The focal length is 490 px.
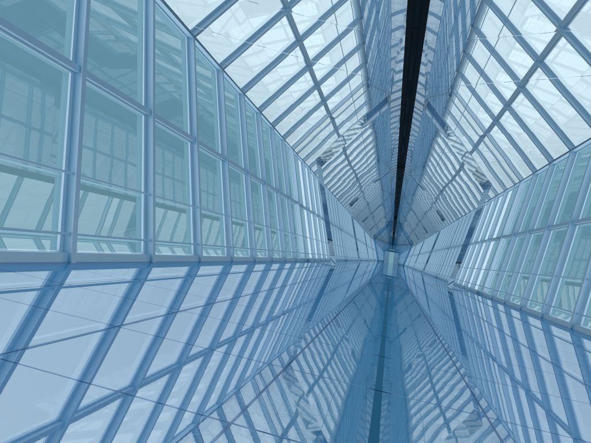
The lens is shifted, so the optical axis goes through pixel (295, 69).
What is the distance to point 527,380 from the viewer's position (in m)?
3.44

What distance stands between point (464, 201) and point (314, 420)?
1034 inches

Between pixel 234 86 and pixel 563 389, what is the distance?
11142 millimetres

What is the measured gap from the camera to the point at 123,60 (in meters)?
42.1

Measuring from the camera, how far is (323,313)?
5.01m

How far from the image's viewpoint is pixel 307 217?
21.1m

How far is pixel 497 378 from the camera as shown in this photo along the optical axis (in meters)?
3.35

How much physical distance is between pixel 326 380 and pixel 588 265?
9.34 m

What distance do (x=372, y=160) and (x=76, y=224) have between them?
41.1ft

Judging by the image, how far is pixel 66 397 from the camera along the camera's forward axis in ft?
5.49

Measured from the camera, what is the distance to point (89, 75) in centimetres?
645

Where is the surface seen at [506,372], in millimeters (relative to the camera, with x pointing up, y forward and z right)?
(-2237, 3598, 1553)

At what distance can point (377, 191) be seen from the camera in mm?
24661

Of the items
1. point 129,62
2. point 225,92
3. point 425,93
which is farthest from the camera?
point 129,62

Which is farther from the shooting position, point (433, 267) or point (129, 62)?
point (129, 62)

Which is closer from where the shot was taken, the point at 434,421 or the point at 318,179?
the point at 434,421

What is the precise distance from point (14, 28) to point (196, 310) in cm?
346

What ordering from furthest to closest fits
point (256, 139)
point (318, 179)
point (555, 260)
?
1. point (256, 139)
2. point (555, 260)
3. point (318, 179)

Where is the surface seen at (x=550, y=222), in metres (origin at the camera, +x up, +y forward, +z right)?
(-4.25, 13.58, 7.10)

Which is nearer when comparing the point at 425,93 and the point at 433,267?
the point at 425,93

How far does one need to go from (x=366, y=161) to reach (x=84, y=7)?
12857 mm

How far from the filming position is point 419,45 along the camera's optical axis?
24.1ft

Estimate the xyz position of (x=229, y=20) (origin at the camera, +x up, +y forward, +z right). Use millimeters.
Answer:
(891, 8907, -1194)
